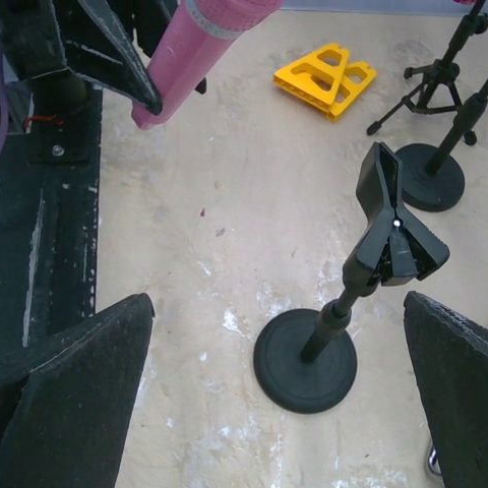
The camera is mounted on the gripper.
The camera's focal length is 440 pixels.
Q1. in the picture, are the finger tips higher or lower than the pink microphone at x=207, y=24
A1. Lower

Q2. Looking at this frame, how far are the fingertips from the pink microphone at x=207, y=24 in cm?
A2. Roughly 15.9 cm

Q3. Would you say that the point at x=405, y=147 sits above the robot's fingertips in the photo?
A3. Yes

